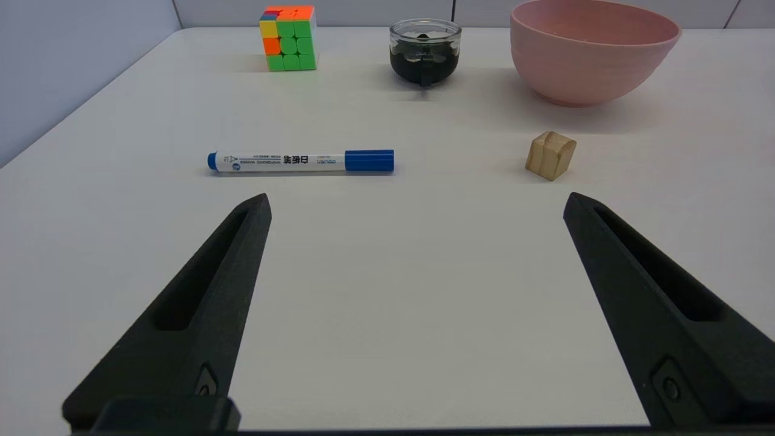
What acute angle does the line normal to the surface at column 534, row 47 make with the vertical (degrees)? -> 71 deg
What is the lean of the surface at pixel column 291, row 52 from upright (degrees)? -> 3 deg
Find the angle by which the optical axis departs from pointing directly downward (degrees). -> 48 deg
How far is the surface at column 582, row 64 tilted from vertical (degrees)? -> 17 deg
